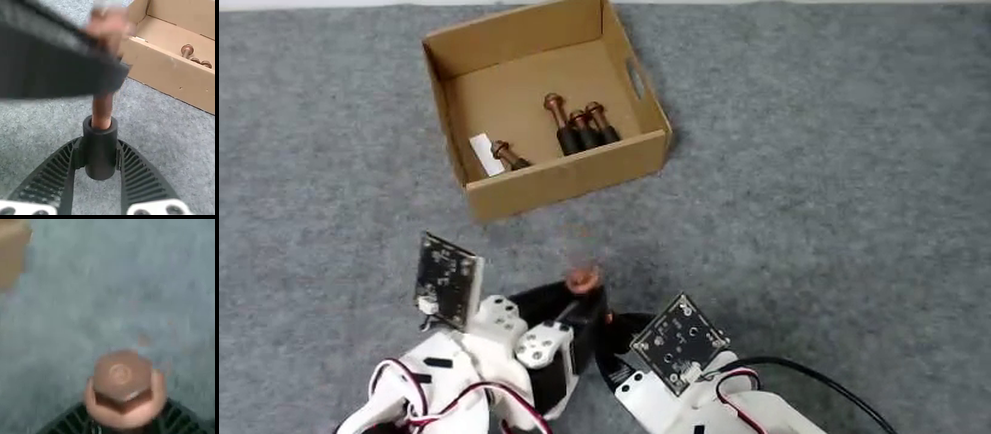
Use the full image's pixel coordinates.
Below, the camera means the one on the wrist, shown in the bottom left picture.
Operator: Distance from the spot at pixel (4, 356) to the copper-headed bolt at (124, 383)?
a. 5.5 inches
b. 3.5 inches
c. 8.5 inches
d. 2.3 inches
Robot: c
Operator: Estimate the distance between the camera and the copper-headed bolt at (124, 383).
a. 2.2 inches
b. 4.3 inches
Robot: b
Operator: What's the camera depth reading for the spot at pixel (4, 356)?
a. 12.3 inches
b. 7.2 inches
Robot: a
Operator: What is the distance between the camera and the spot at pixel (35, 294)?
a. 8.9 inches
b. 14.2 inches
c. 5.6 inches
Robot: b
Operator: Is the spot at pixel (145, 267) nearer to the camera than the spot at pixel (38, 307), or the other way round?
a. the spot at pixel (38, 307)
b. the spot at pixel (145, 267)
Robot: a
Operator: Distance, the spot at pixel (178, 272) to the spot at pixel (35, 294)?
a. 3.2 inches
b. 6.5 inches
c. 13.1 inches
Robot: b
